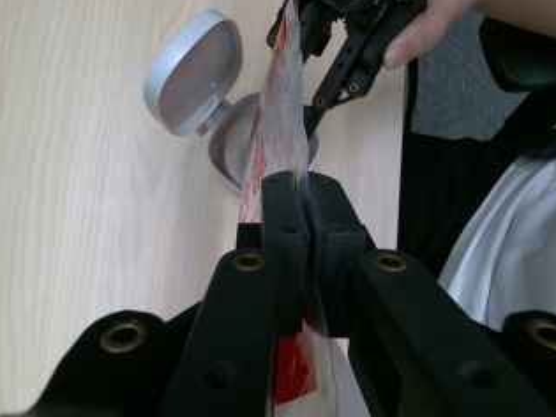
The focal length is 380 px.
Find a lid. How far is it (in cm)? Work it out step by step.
Location: (193, 76)
Edges: (157, 118), (235, 27)
Apparent size = √((235 − 157)² + (118 − 27)²) = 120 px
Actual size ≈ 7.1 cm
Distance from the camera = focal length × actual size / apparent size = 380 × 7.1 / 120 = 22.5 cm
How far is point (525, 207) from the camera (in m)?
0.401
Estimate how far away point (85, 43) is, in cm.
40.0
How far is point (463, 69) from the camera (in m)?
1.054
